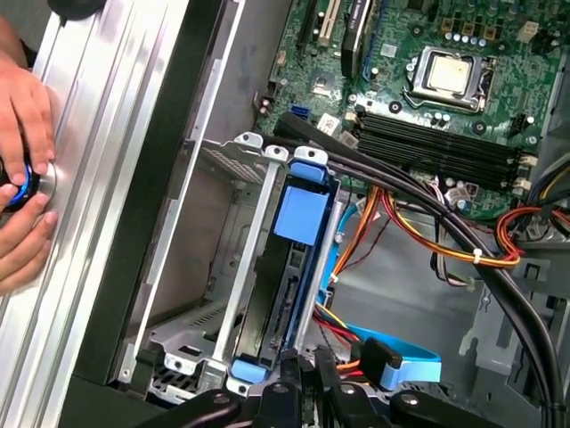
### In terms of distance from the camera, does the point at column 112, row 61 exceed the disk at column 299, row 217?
yes

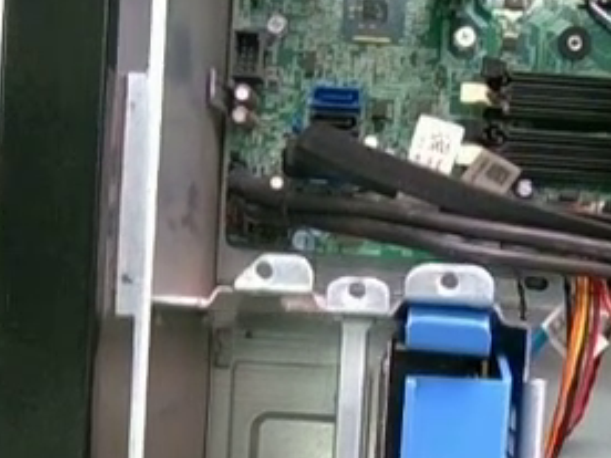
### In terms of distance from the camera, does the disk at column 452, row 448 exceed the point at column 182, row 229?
no

